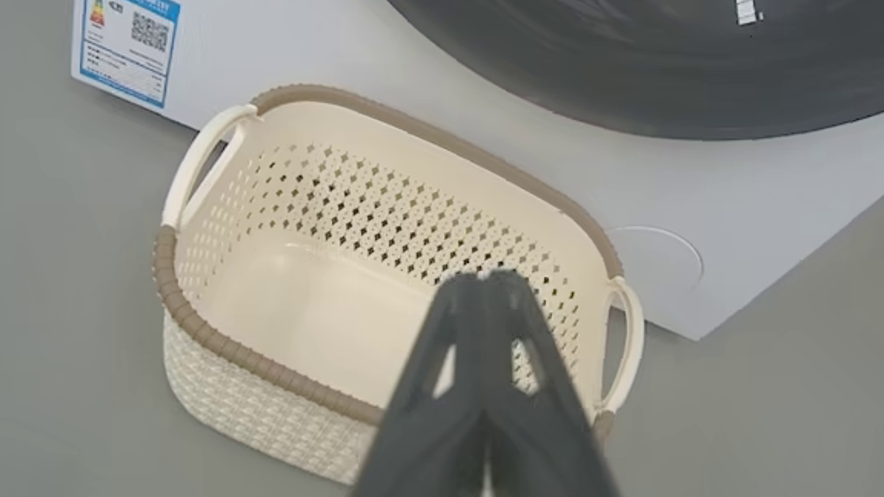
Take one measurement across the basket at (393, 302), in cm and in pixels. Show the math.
Physical size: about 22.9 cm
Edge pixels: (320, 474), (462, 144)
Size in pixels = sqrt((462 - 320)^2 + (474 - 144)^2) = 359 px
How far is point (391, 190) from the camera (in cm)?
54.8
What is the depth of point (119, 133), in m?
0.564
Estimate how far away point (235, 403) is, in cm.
40.7
